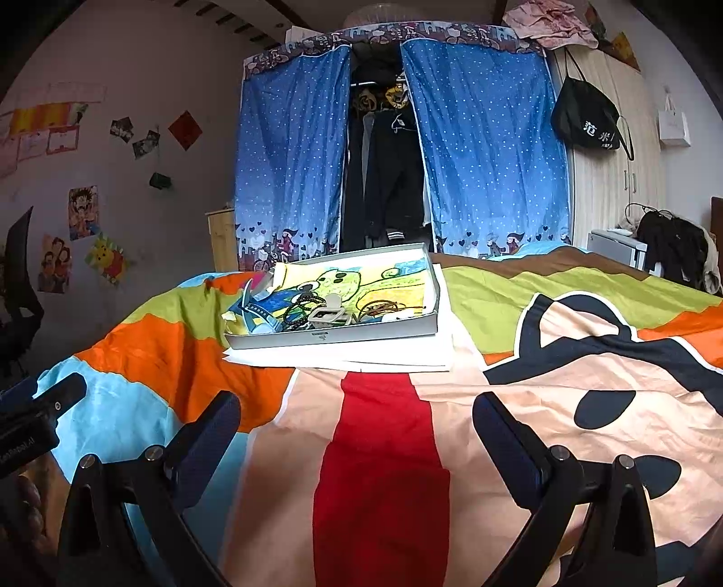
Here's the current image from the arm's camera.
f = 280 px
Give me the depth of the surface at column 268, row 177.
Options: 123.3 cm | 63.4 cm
123.3 cm
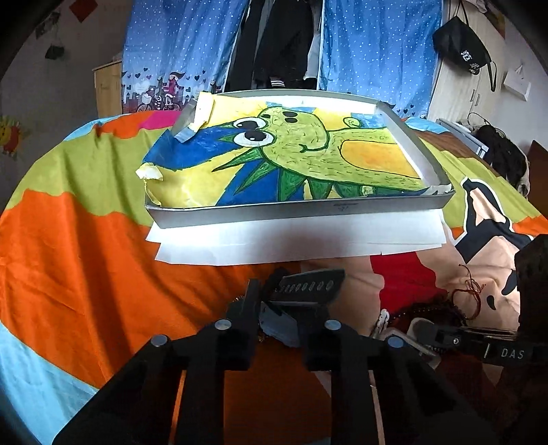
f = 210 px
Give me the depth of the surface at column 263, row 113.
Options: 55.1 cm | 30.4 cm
30.4 cm
